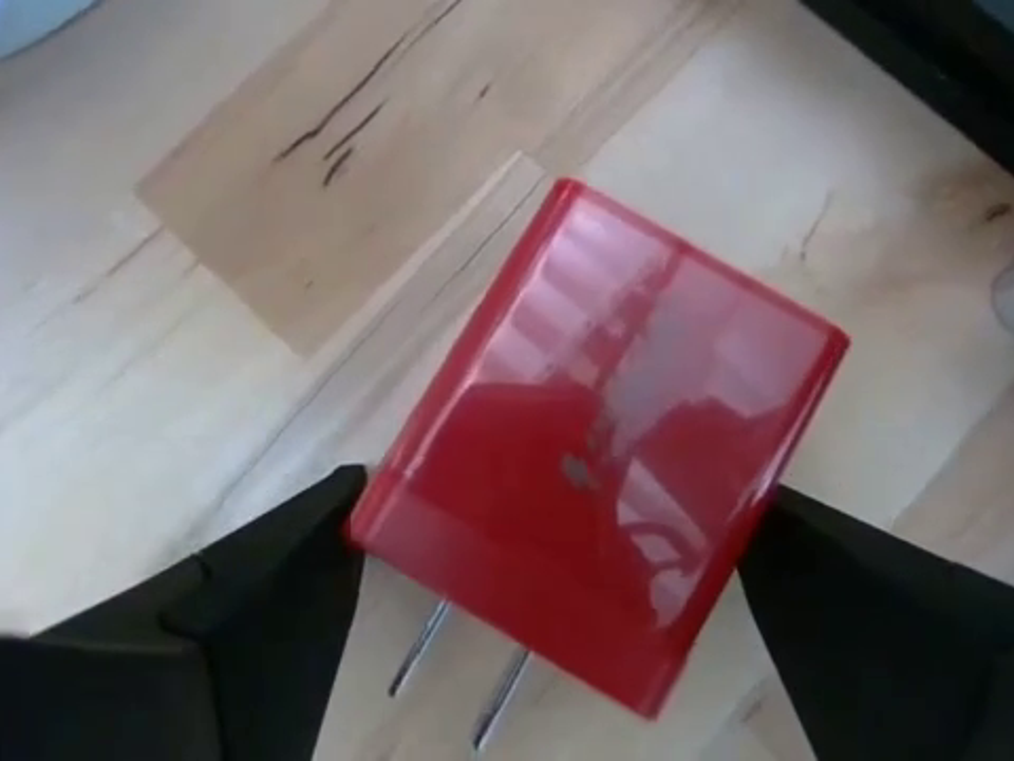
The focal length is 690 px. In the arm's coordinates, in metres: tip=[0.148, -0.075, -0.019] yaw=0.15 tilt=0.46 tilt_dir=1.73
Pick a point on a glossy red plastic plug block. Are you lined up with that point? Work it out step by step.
Glossy red plastic plug block: at (603, 423)
Where the gripper would land: (552, 500)
Error right in the picture ~ 0.005 m
Error up in the picture ~ 0.011 m
Picture right, in the arm's axes = (cos(yaw), sin(yaw)) = (cos(0.15), sin(0.15)) = (0.989, 0.149)
Picture up, in the arm's axes = (-sin(yaw), cos(yaw)) = (-0.149, 0.989)
Move = error right * picture right + error up * picture up = 0.005 * (0.989, 0.149) + 0.011 * (-0.149, 0.989) = (0.003, 0.012) m
Target = tip + move = (0.148, -0.075) + (0.003, 0.012) = (0.151, -0.063) m
Distance to move = sqrt(0.003**2 + 0.012**2) = 0.012 m
Lined up (within 0.02 m)? 0.012 < 0.02, so yes
